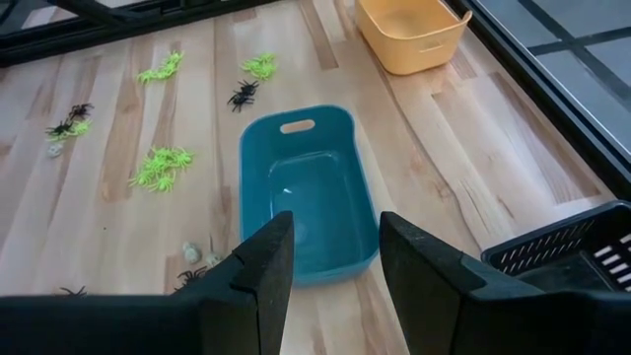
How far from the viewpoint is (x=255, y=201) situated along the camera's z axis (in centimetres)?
27.7

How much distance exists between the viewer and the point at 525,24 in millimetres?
1699

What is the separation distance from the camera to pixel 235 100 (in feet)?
1.33

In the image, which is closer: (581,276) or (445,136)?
(581,276)

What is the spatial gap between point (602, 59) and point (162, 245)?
2.01 metres

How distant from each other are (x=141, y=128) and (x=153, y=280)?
0.20m

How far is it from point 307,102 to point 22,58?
0.50 metres

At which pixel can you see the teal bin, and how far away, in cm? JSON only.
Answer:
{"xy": [308, 192], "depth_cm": 31.2}

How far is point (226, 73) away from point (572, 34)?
1.94 m

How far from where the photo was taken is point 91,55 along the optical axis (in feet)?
1.68

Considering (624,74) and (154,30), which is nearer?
(154,30)

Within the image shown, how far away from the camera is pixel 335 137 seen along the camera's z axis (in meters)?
0.32

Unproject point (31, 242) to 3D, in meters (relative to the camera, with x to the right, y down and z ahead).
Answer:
(-0.291, 0.069, 0.327)

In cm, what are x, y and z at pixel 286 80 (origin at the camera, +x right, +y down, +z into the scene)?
(-3.5, -12.2, 41.4)

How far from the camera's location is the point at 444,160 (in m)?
0.32

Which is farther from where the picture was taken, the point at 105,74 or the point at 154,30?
the point at 154,30

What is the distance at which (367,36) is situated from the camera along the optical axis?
418 mm

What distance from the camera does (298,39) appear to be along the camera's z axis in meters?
0.46
